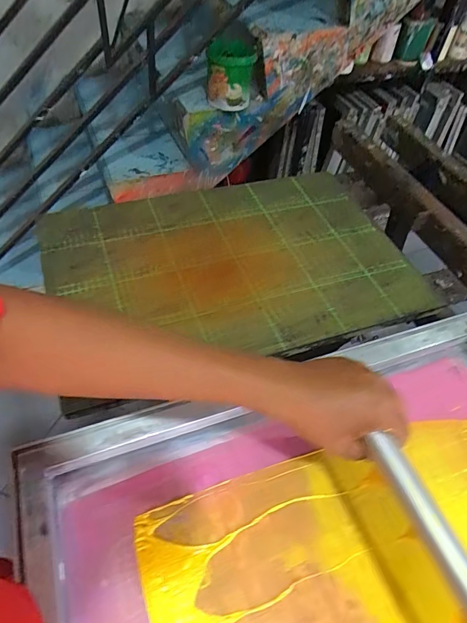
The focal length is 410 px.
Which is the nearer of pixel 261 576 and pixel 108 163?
pixel 261 576

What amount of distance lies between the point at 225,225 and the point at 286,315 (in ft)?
0.740

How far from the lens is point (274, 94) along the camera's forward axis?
1369mm

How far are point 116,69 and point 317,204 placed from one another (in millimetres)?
859

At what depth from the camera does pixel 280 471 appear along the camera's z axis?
1.577 feet

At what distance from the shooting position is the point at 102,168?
1.464 m

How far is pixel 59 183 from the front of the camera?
156.4 cm

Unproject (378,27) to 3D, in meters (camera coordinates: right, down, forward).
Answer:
(0.472, -0.925, 1.339)

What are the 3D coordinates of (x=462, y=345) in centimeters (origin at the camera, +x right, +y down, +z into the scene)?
(33.4, 4.9, 59.9)

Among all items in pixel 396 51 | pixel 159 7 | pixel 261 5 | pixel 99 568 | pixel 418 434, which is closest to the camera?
pixel 99 568

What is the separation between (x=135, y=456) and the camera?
18.84 inches

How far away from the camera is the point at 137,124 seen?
143.0 cm

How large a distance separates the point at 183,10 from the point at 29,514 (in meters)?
1.344

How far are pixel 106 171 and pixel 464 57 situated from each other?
62.41 inches

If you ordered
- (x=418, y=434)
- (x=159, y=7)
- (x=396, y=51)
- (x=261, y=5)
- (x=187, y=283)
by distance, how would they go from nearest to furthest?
(x=418, y=434) → (x=187, y=283) → (x=159, y=7) → (x=261, y=5) → (x=396, y=51)

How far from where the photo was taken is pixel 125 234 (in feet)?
2.310

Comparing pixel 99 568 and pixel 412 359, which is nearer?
pixel 99 568

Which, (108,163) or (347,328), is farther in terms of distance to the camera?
(108,163)

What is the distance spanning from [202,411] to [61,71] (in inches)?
66.80

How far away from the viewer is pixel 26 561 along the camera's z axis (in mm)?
383

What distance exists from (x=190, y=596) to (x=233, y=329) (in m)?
0.321

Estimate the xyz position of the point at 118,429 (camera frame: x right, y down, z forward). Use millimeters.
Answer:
(-133, 136, 474)

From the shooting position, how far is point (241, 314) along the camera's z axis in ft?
2.016
